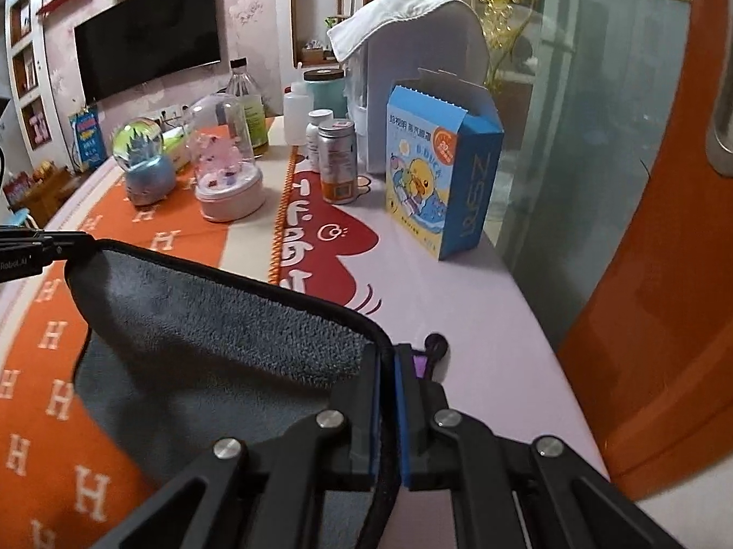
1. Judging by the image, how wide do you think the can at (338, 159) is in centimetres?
5.4 cm.
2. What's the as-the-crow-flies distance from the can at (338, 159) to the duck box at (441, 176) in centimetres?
16.6 cm.
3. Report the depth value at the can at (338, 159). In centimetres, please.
42.3 cm.
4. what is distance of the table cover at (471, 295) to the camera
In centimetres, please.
34.2 cm.
